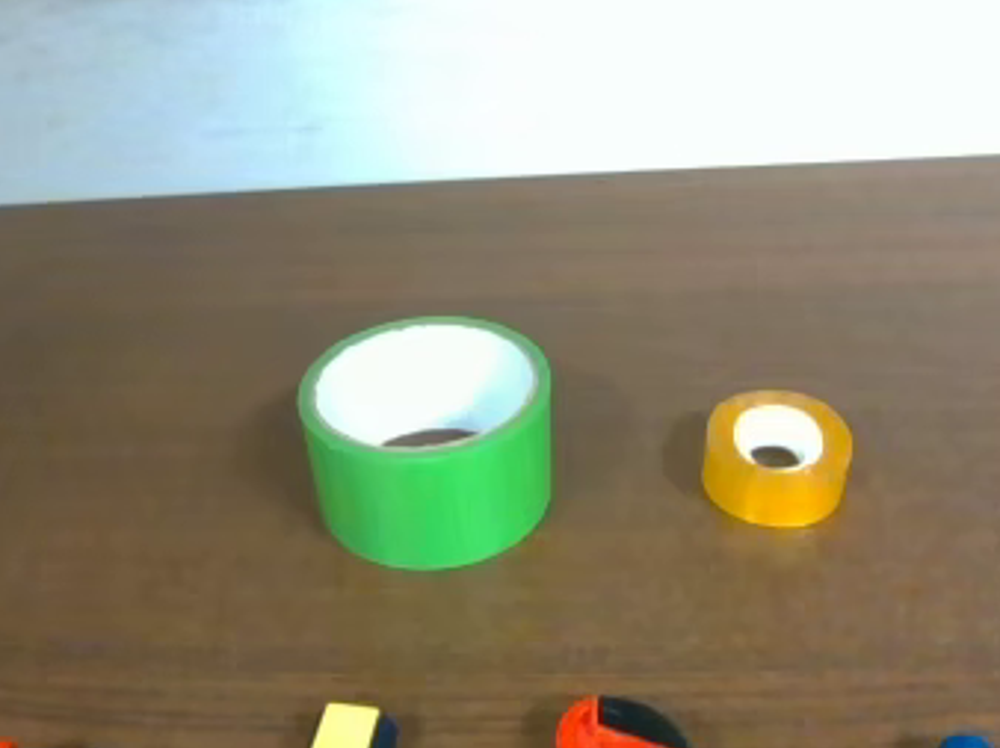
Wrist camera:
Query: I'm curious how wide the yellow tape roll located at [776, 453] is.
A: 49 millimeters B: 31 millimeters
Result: A
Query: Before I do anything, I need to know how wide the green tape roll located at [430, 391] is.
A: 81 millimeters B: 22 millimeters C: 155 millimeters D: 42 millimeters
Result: A
